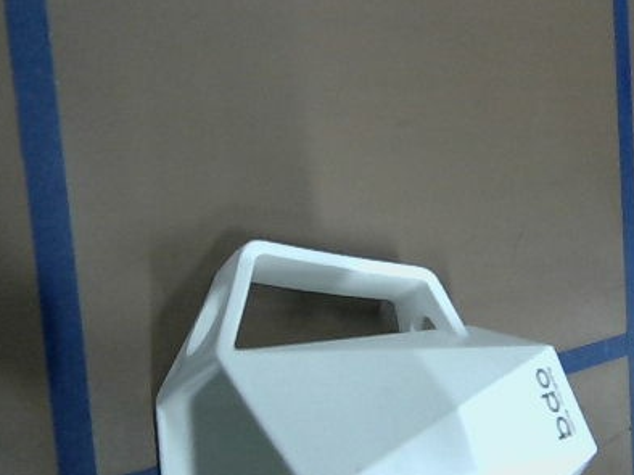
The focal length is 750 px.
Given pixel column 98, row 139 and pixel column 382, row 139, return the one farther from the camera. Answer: Pixel column 382, row 139.
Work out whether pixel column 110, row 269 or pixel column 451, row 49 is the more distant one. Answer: Pixel column 451, row 49.
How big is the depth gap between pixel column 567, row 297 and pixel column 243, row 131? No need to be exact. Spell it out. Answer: Eight centimetres.
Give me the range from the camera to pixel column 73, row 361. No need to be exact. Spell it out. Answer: Twenty centimetres.
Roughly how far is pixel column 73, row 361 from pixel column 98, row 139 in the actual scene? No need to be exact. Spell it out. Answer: Six centimetres.
